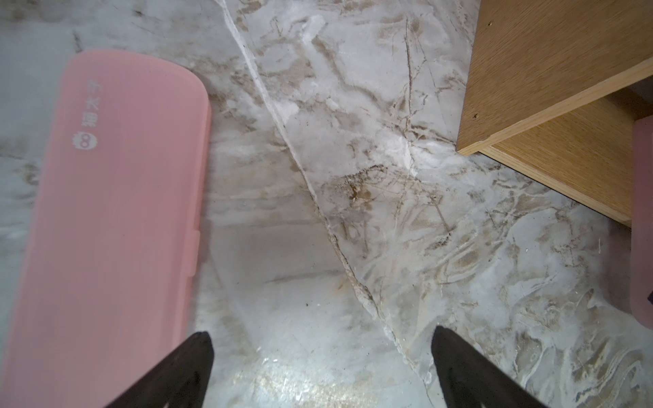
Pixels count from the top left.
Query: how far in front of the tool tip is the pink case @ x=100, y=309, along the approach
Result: Approximately 1.2 in.
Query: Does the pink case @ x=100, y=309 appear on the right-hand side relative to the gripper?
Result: No.
